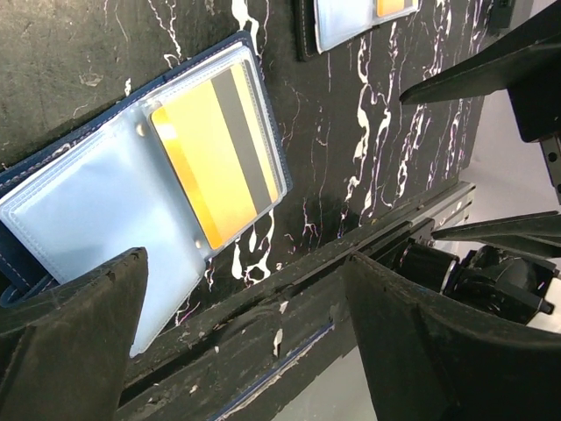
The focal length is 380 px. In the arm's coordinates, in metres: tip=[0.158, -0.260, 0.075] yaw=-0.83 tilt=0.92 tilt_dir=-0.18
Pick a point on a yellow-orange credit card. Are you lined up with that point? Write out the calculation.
Yellow-orange credit card: at (206, 123)
Going straight down, the gripper lands at: (165, 223)
Error right in the image ≈ 0.026 m
Error up in the image ≈ 0.044 m
Image right, in the arm's axes = (cos(yaw), sin(yaw)) = (cos(-0.83), sin(-0.83)) = (0.675, -0.738)
Image up, in the arm's axes = (-sin(yaw), cos(yaw)) = (0.738, 0.675)
Move = error right × image right + error up × image up = 0.026 × (0.675, -0.738) + 0.044 × (0.738, 0.675) = (0.050, 0.011) m
Target = tip + move = (0.158, -0.260) + (0.050, 0.011) = (0.208, -0.249) m
Distance to move = √(0.050² + 0.011²) = 0.051 m
Lined up (within 0.02 m)? 0.051 ≥ 0.02, so no
